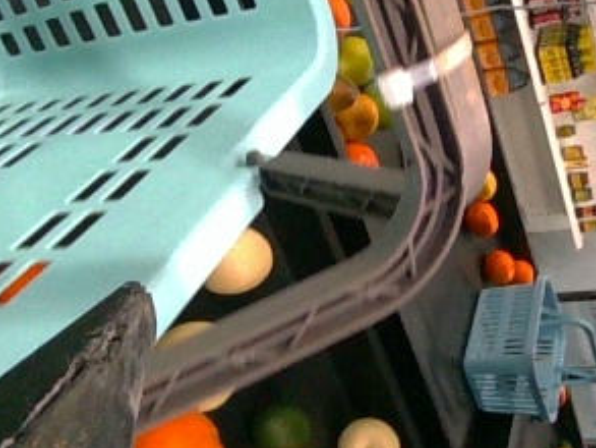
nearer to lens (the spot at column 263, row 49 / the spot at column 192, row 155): The spot at column 192, row 155.
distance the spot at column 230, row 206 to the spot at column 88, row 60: 186 millimetres.
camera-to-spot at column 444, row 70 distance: 182 millimetres.
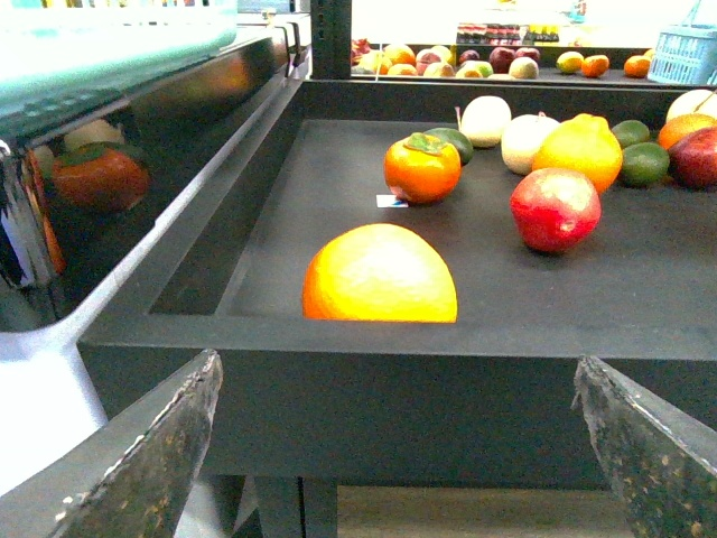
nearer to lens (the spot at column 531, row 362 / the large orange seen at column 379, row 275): The spot at column 531, row 362.
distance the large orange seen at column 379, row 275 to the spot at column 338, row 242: 39 millimetres.
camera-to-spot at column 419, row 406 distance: 194 millimetres.
